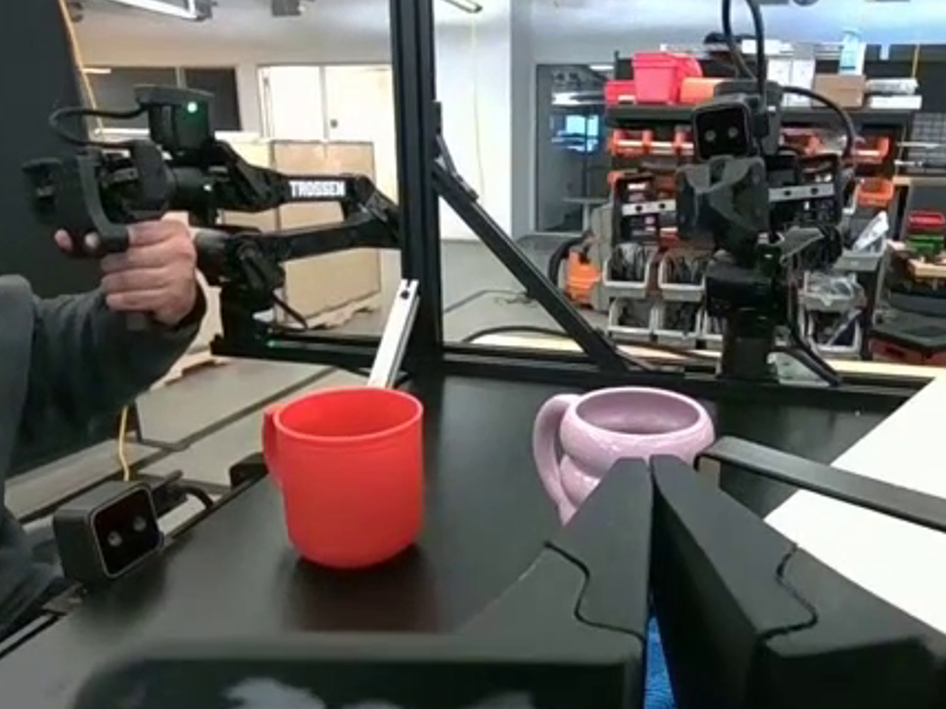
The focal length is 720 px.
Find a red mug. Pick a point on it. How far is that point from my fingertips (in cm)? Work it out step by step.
Where the fingertips would meet: pixel (642, 481), depth ~ 10.9 cm
Red mug: pixel (353, 488), depth ~ 40.7 cm
Ahead = object depth - fingertip depth = 40.7 - 10.9 = 29.8 cm
Right of the fingertips ~ -13.6 cm
Down from the fingertips ~ 5.5 cm
Total distance = sqrt(ahead**2 + right**2 + down**2) = sqrt(29.8**2 + (-13.6)**2 + 5.5**2) = 33.2 cm
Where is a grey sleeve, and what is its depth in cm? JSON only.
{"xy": [96, 360], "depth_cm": 56.0}
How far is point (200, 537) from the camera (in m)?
0.458
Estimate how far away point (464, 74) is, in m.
4.704
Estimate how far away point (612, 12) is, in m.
4.549
